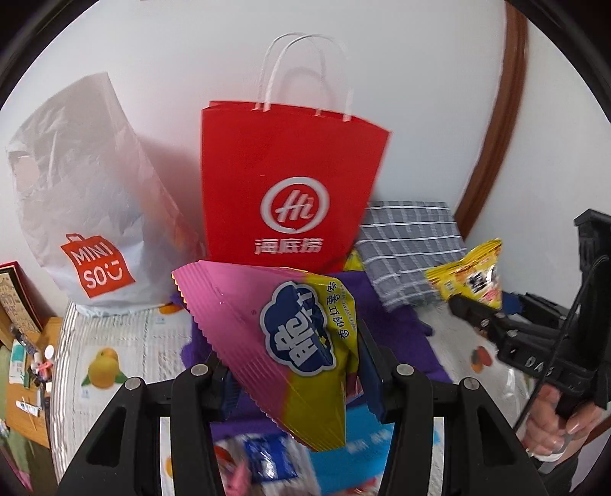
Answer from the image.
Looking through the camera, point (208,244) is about 291 mm away.
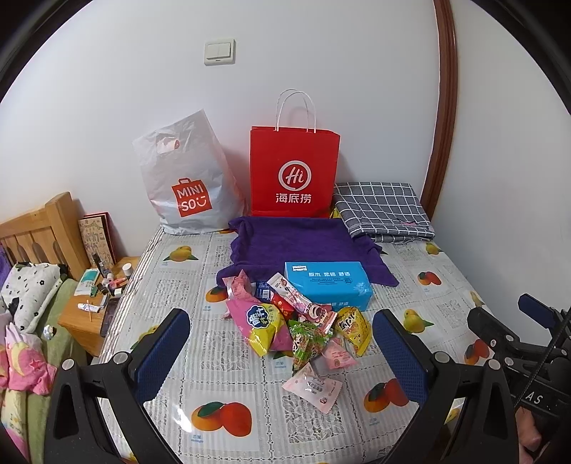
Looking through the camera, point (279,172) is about 531 mm away.
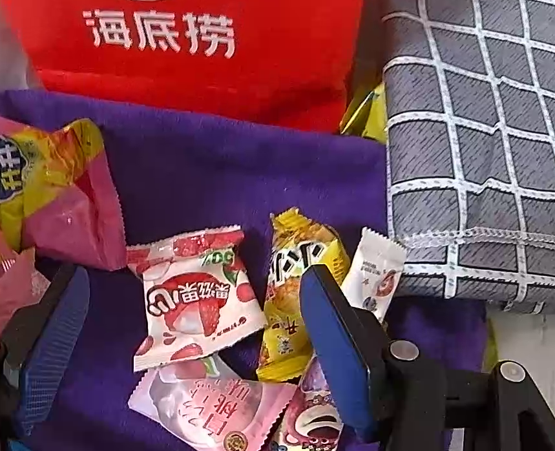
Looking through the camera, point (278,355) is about 182 mm away.
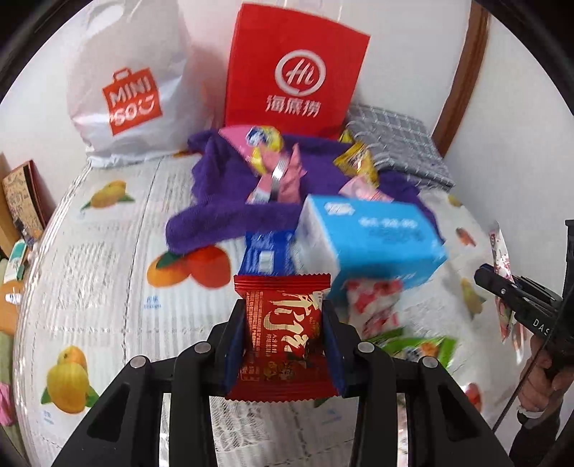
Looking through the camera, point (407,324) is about 195 mm away.
